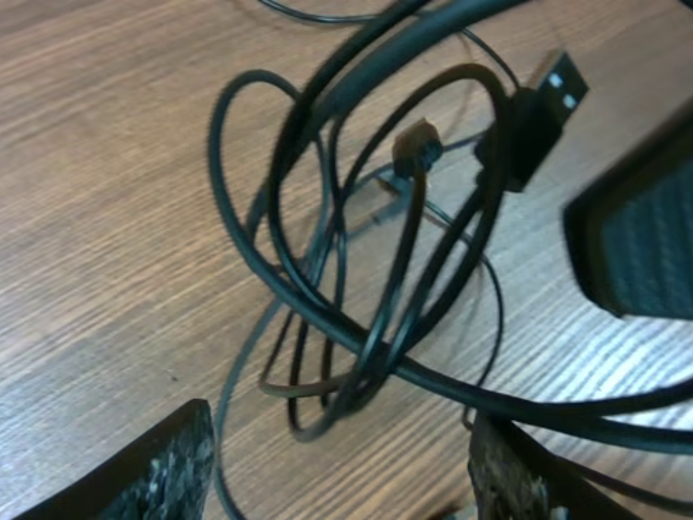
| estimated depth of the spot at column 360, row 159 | 27.7cm |
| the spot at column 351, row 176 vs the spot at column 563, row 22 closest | the spot at column 351, row 176 |
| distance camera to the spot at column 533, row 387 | 28.3cm |
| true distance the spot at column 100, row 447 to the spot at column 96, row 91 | 17.9cm |
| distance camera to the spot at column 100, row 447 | 21.9cm |
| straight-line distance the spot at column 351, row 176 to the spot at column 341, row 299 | 7.2cm |
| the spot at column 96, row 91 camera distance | 24.5cm |
